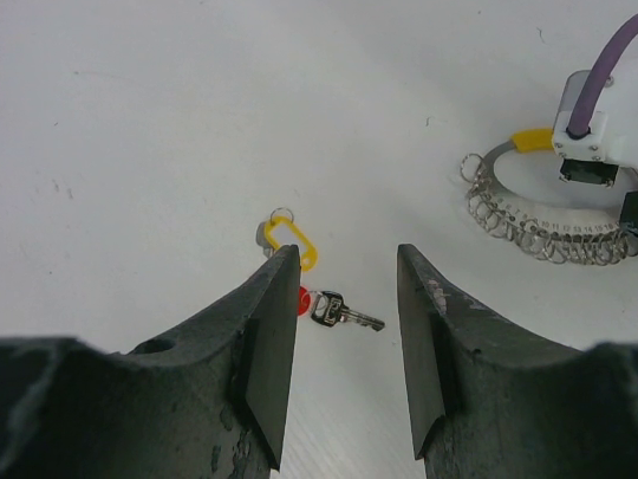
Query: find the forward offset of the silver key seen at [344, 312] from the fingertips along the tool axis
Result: 6.2 centimetres forward.
